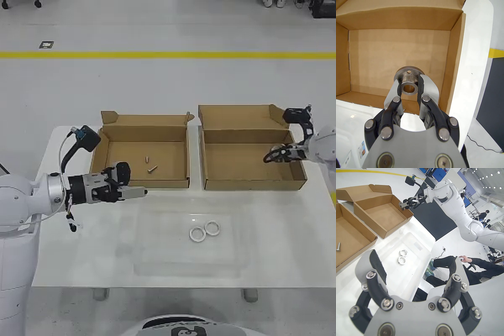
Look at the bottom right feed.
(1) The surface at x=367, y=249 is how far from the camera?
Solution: 34.1 centimeters
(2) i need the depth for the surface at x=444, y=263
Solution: 127.9 centimeters
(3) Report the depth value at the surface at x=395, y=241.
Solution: 45.9 centimeters
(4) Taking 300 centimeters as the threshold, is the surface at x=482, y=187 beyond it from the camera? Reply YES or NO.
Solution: YES
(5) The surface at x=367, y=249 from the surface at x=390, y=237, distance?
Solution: 15.0 centimeters
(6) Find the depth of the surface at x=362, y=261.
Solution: 8.0 centimeters
